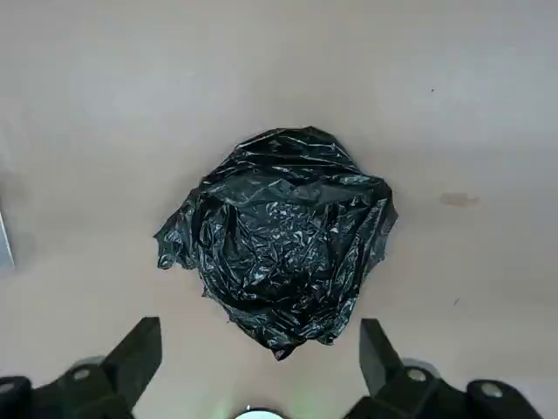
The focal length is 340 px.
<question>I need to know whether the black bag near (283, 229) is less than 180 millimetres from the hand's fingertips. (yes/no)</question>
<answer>no</answer>
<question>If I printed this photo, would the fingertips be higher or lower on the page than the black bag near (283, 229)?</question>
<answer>lower</answer>
